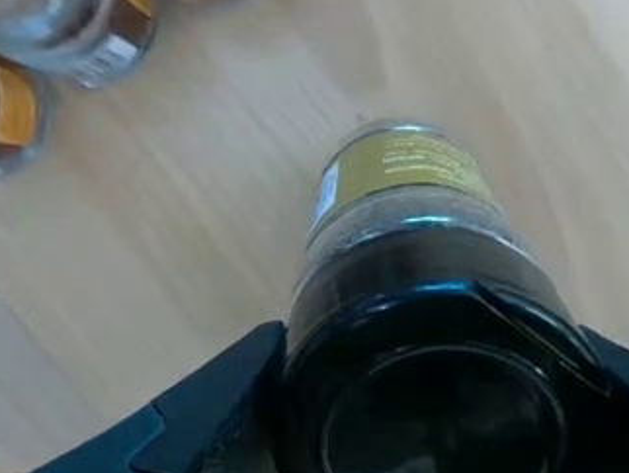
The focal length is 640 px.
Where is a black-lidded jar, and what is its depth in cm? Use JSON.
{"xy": [442, 382], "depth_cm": 7.9}
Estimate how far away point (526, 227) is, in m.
0.196
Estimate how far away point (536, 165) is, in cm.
19.5
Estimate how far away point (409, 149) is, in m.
0.143
